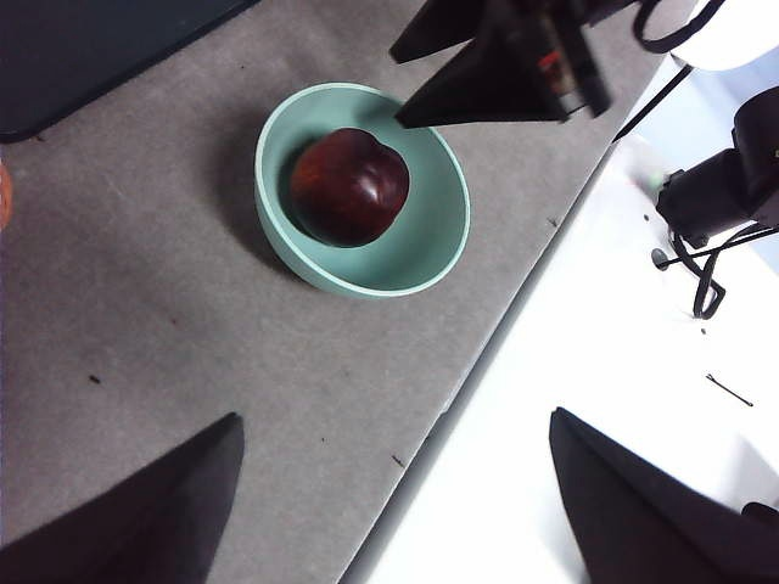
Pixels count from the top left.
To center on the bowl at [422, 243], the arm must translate right.
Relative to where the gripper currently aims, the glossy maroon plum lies 1 in left and 1 in up.
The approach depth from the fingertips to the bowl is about 8 in.
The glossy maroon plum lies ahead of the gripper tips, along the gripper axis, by 7 in.
